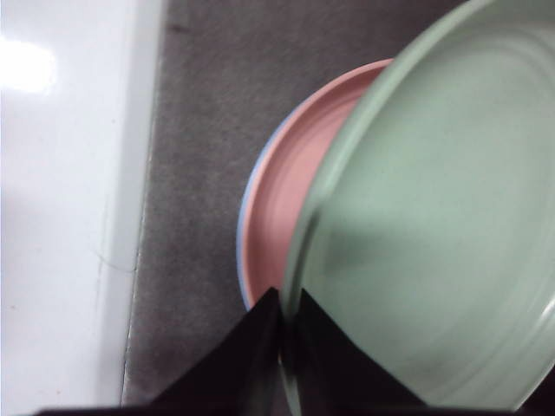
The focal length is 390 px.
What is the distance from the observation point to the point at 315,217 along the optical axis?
0.097 meters

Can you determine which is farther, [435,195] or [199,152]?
[199,152]

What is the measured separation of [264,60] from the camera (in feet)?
0.737

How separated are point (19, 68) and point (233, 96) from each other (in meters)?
0.104

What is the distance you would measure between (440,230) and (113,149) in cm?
16.3

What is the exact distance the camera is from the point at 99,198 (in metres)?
0.204

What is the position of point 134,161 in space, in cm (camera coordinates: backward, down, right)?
(-20.7, -2.4, -7.9)

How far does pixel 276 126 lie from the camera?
0.755 ft

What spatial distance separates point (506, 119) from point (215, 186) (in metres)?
0.145

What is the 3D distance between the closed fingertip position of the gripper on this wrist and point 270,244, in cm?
9.6

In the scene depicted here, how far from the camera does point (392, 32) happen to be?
24.9 cm

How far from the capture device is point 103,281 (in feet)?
0.683

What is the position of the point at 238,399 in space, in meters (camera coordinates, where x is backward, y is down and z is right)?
(-0.068, 0.033, -0.008)

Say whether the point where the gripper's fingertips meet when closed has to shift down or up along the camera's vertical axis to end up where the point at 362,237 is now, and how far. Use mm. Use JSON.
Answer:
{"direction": "up", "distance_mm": 19}

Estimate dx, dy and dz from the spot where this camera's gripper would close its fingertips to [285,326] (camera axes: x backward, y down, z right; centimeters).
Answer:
(1.7, 0.3, -0.1)

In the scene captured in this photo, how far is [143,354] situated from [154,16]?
18.3 centimetres

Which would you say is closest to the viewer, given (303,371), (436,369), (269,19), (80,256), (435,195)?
(303,371)

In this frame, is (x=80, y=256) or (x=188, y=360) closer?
(x=80, y=256)

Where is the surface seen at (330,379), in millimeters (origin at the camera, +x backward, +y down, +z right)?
(-73, 32, 9)

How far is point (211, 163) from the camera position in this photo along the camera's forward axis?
0.220m

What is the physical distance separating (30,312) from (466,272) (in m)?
0.212

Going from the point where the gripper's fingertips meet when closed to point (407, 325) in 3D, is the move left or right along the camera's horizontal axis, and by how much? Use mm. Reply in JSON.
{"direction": "right", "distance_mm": 51}

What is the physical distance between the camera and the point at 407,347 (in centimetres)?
16.7

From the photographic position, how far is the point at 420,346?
0.171 meters

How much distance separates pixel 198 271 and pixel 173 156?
0.067 meters

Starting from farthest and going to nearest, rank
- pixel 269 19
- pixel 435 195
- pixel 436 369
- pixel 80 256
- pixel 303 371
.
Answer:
1. pixel 269 19
2. pixel 80 256
3. pixel 436 369
4. pixel 435 195
5. pixel 303 371

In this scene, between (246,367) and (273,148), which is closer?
(246,367)
